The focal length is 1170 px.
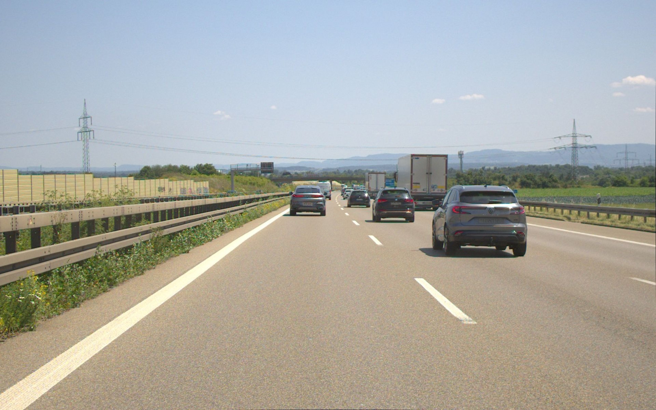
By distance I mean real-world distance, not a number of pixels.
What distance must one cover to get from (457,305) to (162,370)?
20.4 ft

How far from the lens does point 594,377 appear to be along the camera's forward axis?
31.1ft

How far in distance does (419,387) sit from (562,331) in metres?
4.01

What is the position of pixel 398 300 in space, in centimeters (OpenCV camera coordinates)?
(97, 133, 1573)

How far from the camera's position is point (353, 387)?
888cm

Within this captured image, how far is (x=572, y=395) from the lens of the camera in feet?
28.5

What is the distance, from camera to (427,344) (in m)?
11.3

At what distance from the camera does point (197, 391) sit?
341 inches

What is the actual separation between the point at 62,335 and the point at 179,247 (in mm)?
13749

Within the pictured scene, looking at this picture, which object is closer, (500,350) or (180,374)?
(180,374)

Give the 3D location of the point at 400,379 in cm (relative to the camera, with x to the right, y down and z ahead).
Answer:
(59, 141, 931)

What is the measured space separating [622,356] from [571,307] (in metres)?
4.35

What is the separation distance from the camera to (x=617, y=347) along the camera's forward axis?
11.2 m

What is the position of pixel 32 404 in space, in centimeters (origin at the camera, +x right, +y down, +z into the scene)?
(-204, 140, 812)

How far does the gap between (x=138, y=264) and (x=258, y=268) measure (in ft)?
8.16

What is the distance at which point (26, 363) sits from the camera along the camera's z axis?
9.90 meters

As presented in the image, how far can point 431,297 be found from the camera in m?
16.2

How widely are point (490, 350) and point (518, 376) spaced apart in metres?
1.49

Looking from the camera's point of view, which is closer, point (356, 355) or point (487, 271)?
point (356, 355)

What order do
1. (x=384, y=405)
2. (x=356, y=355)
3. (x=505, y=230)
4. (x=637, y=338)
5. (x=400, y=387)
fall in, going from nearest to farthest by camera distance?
(x=384, y=405) < (x=400, y=387) < (x=356, y=355) < (x=637, y=338) < (x=505, y=230)

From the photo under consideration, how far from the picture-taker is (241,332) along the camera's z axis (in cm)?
1217

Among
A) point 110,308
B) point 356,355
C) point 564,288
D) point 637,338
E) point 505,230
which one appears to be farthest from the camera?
point 505,230

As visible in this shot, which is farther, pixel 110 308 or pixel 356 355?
pixel 110 308
